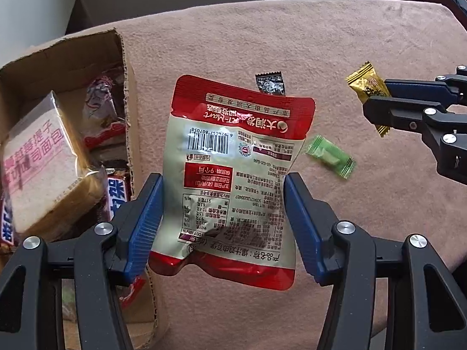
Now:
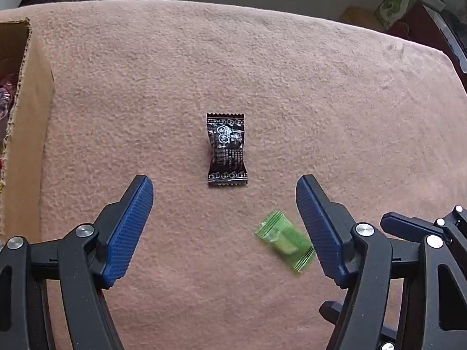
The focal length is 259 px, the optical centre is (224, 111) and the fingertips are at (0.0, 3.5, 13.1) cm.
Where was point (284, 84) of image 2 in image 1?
[306, 49]
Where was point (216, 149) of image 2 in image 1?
[266, 96]
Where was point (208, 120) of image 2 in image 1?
[257, 80]
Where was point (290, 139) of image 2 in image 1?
[318, 86]
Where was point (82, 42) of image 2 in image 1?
[148, 45]
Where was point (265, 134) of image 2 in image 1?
[299, 85]
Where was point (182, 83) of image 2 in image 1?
[232, 60]
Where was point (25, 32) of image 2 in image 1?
[114, 38]
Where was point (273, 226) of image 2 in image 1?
[318, 146]
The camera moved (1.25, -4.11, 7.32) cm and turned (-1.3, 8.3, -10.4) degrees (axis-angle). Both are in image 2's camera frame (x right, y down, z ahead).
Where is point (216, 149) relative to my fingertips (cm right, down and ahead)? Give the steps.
Same point in image 1: (266, 96)
Lens distortion: small
Without the rotation = (266, 96) rotated by (1.3, -8.3, 10.4) degrees = (231, 95)
Parallax in y = 95 − 149 = -54 px
Pixels from centre = 95 − 111 = -16 px
Depth = (focal length × move down − pixels from centre × move ahead) ÷ parallax = (259 × (-4.11) − (-16) × 7.32) ÷ (-54) = (-1064.49 − (-117.12)) ÷ (-54) = -947.37 ÷ (-54) = 17.5 cm
Right of the camera = (x − centre x) × depth ÷ focal length = (216 − 224) × 17.5 ÷ 259 = -0.5 cm
Down from the camera = (y − centre y) × depth ÷ focal length = (149 − 111) × 17.5 ÷ 259 = 2.6 cm
From the fingertips = (right, down, depth) − fingertips = (-0.5, 2.6, 17.5) − (0.0, 3.5, 13.1) = (-0.5, -0.9, 4.4) cm
Would the fingertips close on that exact spot? no
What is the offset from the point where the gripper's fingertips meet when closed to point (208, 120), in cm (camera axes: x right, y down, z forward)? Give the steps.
Same point in image 1: (257, 80)
Lens distortion: small
Without the rotation = (257, 80) rotated by (1.3, -8.3, 10.4) degrees = (225, 77)
Parallax in y = 77 − 120 = -43 px
Pixels from centre = 77 − 111 = -34 px
Depth = (focal length × move down − pixels from centre × move ahead) ÷ parallax = (259 × (-4.11) − (-34) × 7.32) ÷ (-43) = (-1064.49 − (-248.88)) ÷ (-43) = -815.61 ÷ (-43) = 19.0 cm
Right of the camera = (x − centre x) × depth ÷ focal length = (208 − 224) × 19.0 ÷ 259 = -1.2 cm
Down from the camera = (y − centre y) × depth ÷ focal length = (120 − 111) × 19.0 ÷ 259 = 0.7 cm
From the fingertips = (right, down, depth) − fingertips = (-1.2, 0.7, 19.0) − (0.0, 3.5, 13.1) = (-1.2, -2.8, 5.9) cm
Would the fingertips close on that exact spot? no
